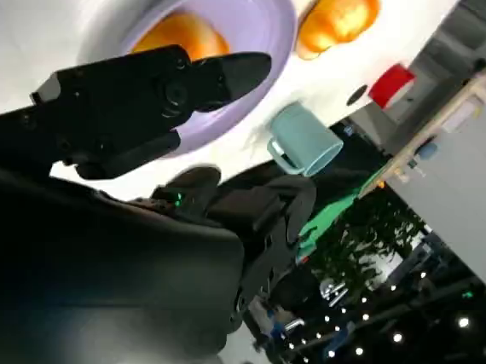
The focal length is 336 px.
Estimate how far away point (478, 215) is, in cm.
226.6
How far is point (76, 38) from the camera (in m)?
0.207
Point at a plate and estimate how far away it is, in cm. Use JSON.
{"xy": [258, 7], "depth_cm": 27.9}
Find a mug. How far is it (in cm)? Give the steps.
Position in the image: (305, 140)
Endpoints: (277, 163), (320, 121)
Span in pixels = √((320 - 277)² + (163 - 121)²) = 60 px
Actual span ≈ 9.1 cm
Depth = focal length · actual span / span in pixels = 336 · 9.1 / 60 = 51.0 cm
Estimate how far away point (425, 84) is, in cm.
197.9
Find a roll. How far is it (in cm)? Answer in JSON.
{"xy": [177, 36], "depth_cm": 22.5}
